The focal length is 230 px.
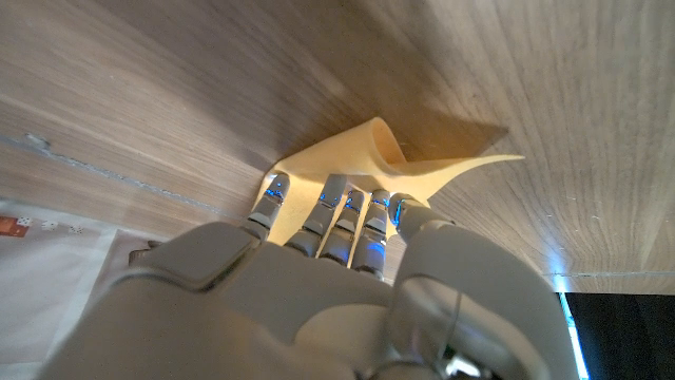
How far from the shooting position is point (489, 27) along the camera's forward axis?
0.078 m

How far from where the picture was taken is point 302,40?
0.273 ft

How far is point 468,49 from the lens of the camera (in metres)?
0.083

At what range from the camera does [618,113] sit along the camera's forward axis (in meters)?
0.104

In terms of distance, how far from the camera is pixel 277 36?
8.2 cm

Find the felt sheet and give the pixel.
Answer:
(363, 153)

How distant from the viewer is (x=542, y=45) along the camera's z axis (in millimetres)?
81
